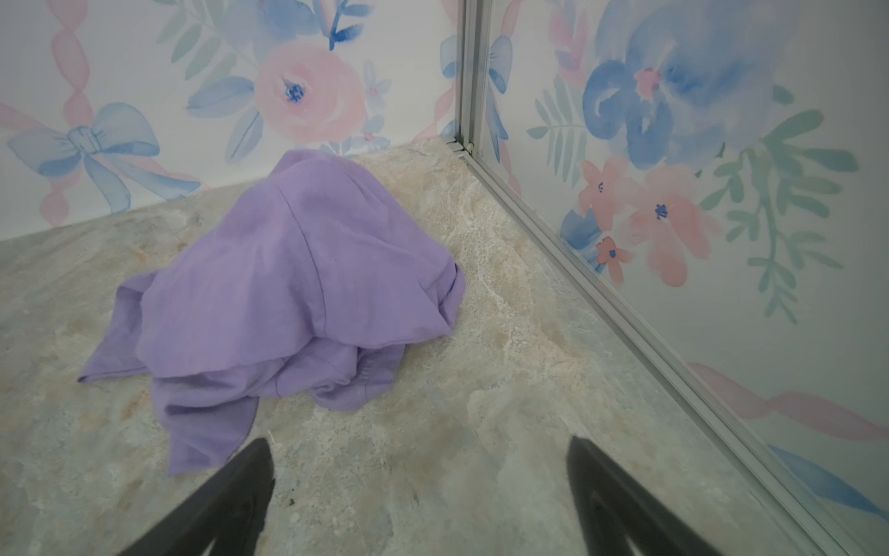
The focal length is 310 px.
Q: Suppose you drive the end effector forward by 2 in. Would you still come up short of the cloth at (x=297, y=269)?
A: Yep
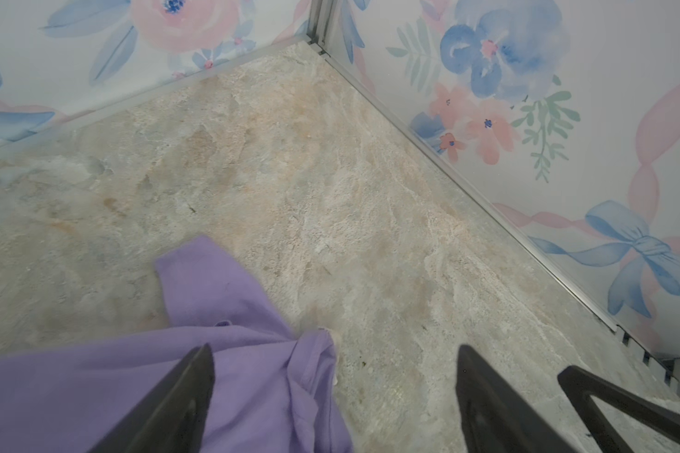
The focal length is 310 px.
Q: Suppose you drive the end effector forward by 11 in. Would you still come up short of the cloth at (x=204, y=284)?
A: Nope
